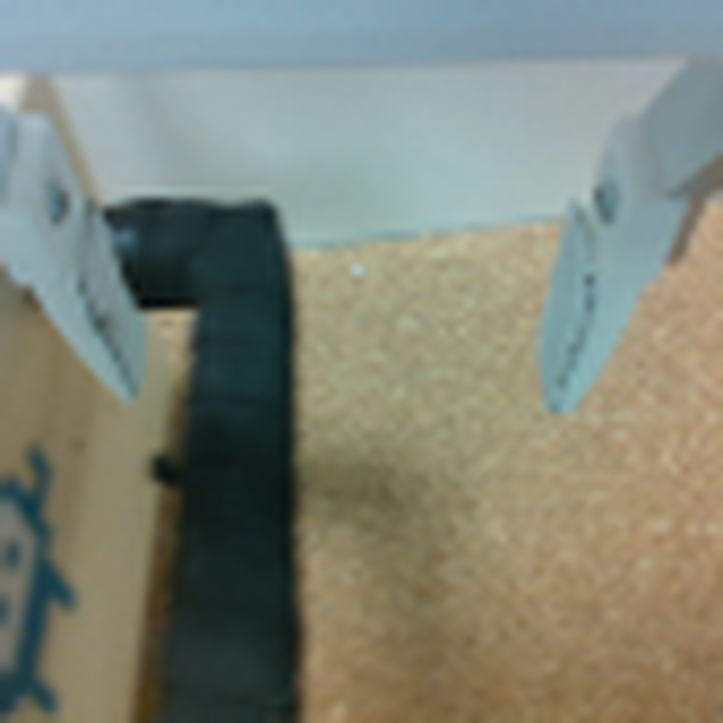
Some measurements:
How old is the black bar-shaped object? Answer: Can't tell from the photo.
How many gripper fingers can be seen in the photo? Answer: Two gripper fingers can be seen.
How much farther than the black handle at (219,434) is the spot at (55,537) from the camera (cm)? No need to be exact. Answer: Roughly 6 cm.
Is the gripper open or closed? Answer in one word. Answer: Open
For the log: distance between the black handle at (219,434) and the spot at (55,537) (cm)? No need to be exact. Answer: Roughly 9 cm.
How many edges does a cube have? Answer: Twelve edges
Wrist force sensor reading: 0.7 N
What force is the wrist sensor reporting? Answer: The wrist sensor is reporting 0.7 N.
